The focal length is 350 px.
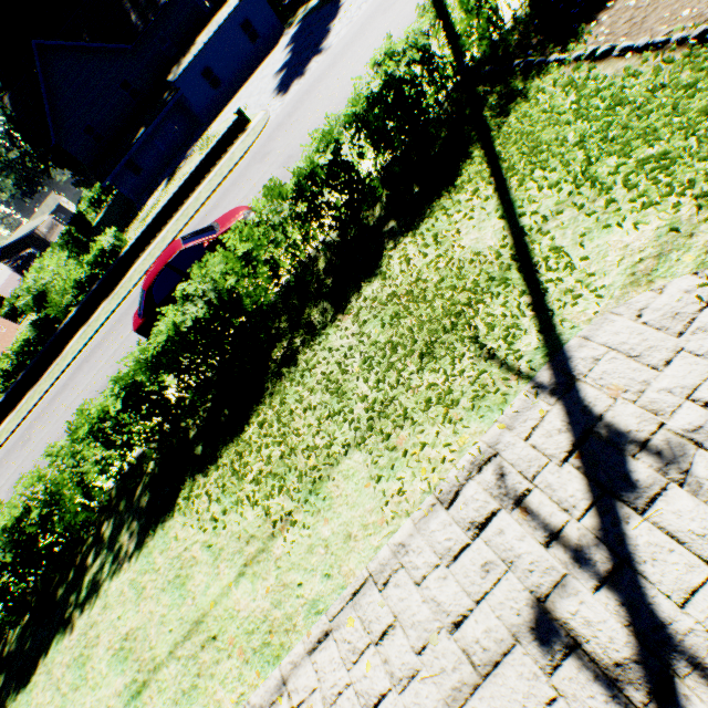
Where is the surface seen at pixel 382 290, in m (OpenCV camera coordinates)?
(0.50, -1.12, 6.23)

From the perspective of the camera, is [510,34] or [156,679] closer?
[156,679]

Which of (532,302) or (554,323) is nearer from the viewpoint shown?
(554,323)

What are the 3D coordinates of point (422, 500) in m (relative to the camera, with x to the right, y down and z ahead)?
(0.79, 1.69, 4.09)

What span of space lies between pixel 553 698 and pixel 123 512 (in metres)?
8.44

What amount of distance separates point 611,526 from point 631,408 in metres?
1.09

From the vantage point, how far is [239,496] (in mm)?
5910

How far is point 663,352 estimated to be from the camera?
3.41 meters

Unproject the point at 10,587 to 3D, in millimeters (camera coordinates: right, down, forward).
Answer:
(-7103, 4838, 7320)

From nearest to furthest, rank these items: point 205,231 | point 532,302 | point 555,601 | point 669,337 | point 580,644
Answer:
1. point 580,644
2. point 555,601
3. point 669,337
4. point 532,302
5. point 205,231

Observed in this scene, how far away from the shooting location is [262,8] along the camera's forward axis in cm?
2914

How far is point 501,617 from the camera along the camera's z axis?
10.4 ft

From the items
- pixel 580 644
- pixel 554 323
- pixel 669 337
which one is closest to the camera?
pixel 580 644

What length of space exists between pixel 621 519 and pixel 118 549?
28.4 feet

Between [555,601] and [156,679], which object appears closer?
[555,601]

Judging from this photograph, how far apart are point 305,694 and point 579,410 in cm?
418

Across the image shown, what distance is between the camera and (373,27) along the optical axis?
1477 cm

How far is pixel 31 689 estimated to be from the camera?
264 inches

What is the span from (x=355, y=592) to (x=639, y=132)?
22.3 ft

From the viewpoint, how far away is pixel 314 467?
522cm

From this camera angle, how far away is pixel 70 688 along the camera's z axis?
6.09 m

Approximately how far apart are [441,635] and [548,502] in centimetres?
161

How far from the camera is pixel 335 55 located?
1608cm
